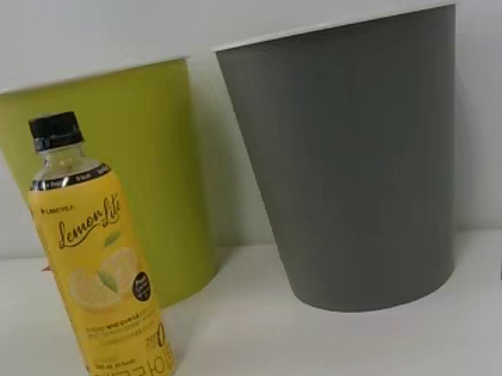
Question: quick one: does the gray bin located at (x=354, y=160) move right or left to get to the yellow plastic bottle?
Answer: left

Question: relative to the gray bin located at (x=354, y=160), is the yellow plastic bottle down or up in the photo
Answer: down

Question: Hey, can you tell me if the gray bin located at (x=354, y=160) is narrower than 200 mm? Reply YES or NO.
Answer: YES

